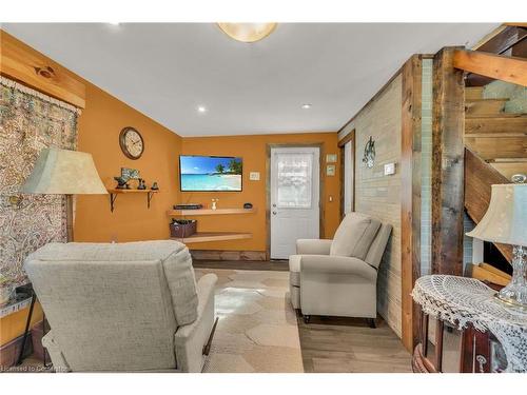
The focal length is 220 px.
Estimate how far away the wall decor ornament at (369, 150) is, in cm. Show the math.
Edge pixels: (371, 136), (367, 167)
Real span ≈ 36.3 cm
Span in pixels = √((371 - 367)² + (167 - 136)²) = 31 px
Distance from the camera = focal length · real span / span in pixels = 220 · 36.3 / 31 = 257.6 cm
